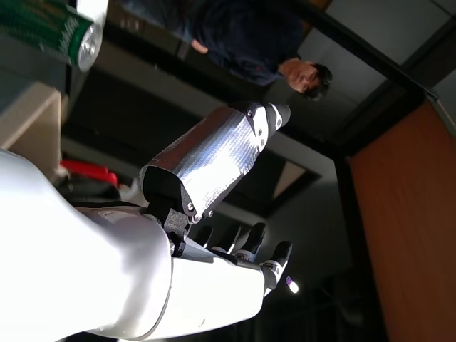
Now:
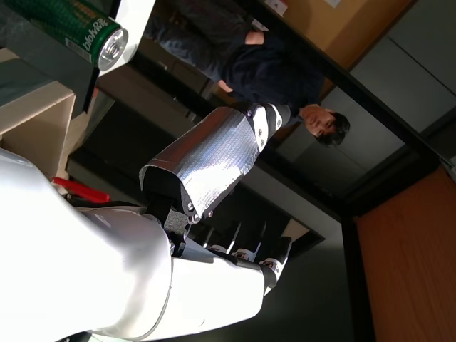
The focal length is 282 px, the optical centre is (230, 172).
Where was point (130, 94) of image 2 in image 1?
[105, 58]
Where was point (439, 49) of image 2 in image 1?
out of view
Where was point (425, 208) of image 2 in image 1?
[412, 143]
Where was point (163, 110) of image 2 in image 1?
[143, 71]
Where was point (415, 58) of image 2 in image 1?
out of view
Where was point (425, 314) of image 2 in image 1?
[412, 240]
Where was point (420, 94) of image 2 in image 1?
[408, 14]
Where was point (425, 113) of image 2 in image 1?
[414, 35]
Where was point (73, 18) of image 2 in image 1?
[43, 22]
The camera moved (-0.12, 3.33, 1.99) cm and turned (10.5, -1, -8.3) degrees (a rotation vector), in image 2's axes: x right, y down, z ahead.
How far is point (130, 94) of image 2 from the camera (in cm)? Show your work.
In image 1: (105, 58)
Lens distortion: small
Without the rotation = (105, 58) rotated by (-10.5, 1, 8.3) degrees = (131, 100)
Disparity in y = 100 - 94 = 6 px, too small to triangulate
Depth ≈ 203.4 cm
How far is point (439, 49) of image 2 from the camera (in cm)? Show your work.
In image 1: out of view, so can't triangulate
Depth ≈ 186.3 cm
